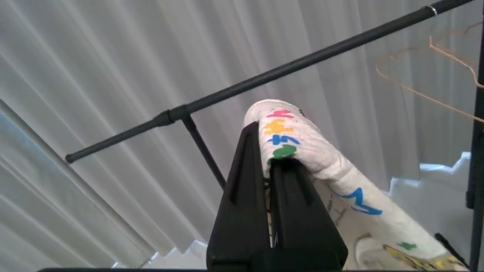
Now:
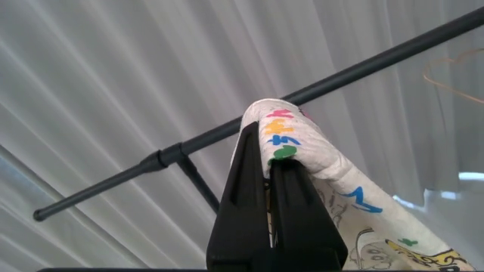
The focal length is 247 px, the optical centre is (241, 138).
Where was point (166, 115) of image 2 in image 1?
[167, 97]
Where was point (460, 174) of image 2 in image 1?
[421, 165]
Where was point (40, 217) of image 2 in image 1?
[71, 160]
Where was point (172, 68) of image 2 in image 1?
[175, 55]
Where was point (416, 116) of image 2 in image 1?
[384, 111]
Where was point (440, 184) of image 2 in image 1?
[404, 173]
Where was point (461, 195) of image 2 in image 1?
[422, 182]
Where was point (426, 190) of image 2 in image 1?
[393, 177]
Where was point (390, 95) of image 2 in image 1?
[363, 91]
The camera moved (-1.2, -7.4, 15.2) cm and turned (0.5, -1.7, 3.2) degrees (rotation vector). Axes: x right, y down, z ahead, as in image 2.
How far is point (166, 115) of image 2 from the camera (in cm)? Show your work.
Match in image 1: (167, 97)
Lens distortion: small
Corrected for the turn = (167, 97) rotated by (-0.5, 1.7, -3.2) degrees = (173, 103)
Disparity in y = 103 − 115 = -12 px
Pixels from centre = 103 − 138 = -35 px
Depth = (focal length × move down − pixels from centre × move ahead) / disparity = (247 × (-7.4) − (-35) × 15.2) / (-12) = (-1827.8 − (-532)) / (-12) = -1295.8 / (-12) = 108.0 cm
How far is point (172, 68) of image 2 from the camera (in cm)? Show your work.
Match in image 1: (175, 55)
Lens distortion: small
Corrected for the turn = (175, 55) rotated by (-0.5, 1.7, -3.2) degrees = (179, 62)
Disparity in x = 179 − 172 = 7 px, too small to triangulate
Depth ≈ 95.8 cm
